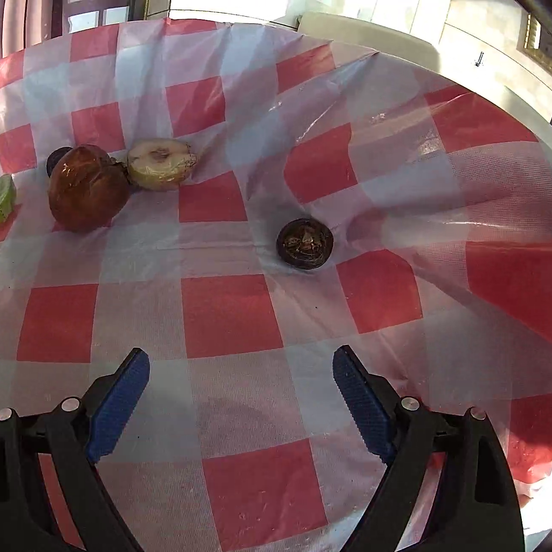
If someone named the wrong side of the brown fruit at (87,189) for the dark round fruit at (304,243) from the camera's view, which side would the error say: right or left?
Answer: Left.
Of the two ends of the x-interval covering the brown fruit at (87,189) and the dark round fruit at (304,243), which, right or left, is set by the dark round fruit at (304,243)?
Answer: Right.
